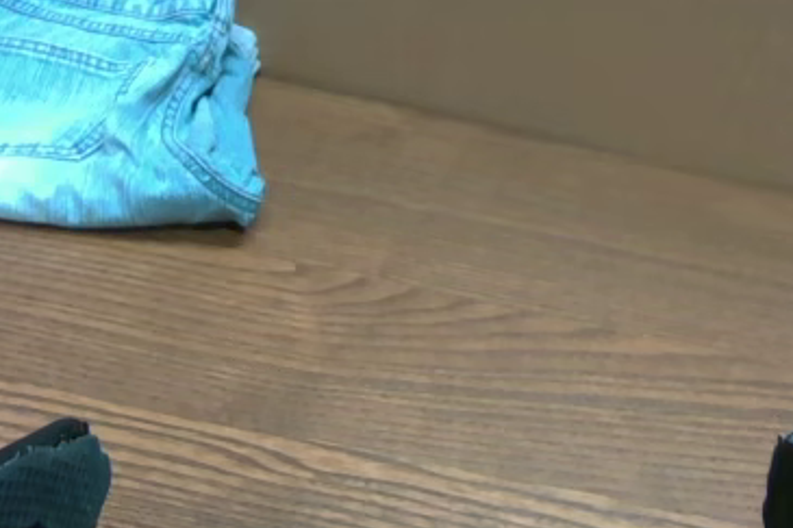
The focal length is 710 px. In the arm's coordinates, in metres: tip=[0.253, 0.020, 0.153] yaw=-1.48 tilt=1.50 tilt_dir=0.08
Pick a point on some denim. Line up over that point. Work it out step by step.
Denim: pixel (46, 107)
Going straight down, the gripper lands: below the picture
Gap right in the picture ≈ -0.222 m
Gap up in the picture ≈ 0.346 m
Picture right, in the arm's axes = (cos(yaw), sin(yaw)) = (cos(-1.48), sin(-1.48)) = (0.091, -0.996)
Picture up, in the arm's axes = (-sin(yaw), cos(yaw)) = (0.996, 0.091)
Move = gap right × picture right + gap up × picture up = -0.222 × (0.091, -0.996) + 0.346 × (0.996, 0.091) = (0.324, 0.253) m
New position = tip + move = (0.253, 0.020) + (0.324, 0.253) = (0.577, 0.273) m
Length of the move = √(0.324² + 0.253²) = 0.411 m
Already lined up (within 0.02 m)? 0.411 ≥ 0.02, so no
